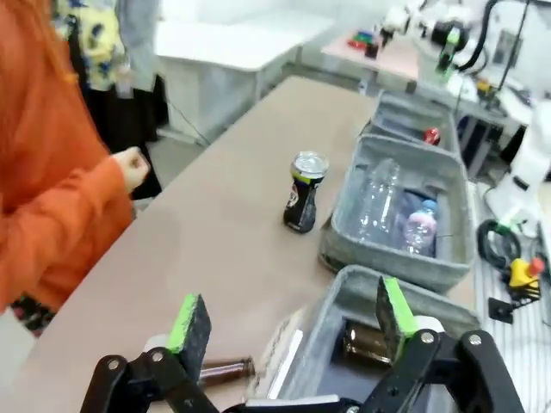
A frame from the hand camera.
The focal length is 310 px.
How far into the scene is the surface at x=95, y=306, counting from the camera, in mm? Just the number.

386

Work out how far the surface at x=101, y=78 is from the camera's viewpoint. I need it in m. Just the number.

0.861

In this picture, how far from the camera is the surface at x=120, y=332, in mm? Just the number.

366

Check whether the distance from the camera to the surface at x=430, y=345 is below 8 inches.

Yes.

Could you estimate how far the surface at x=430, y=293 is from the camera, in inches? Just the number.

14.4

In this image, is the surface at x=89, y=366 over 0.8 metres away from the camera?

No.

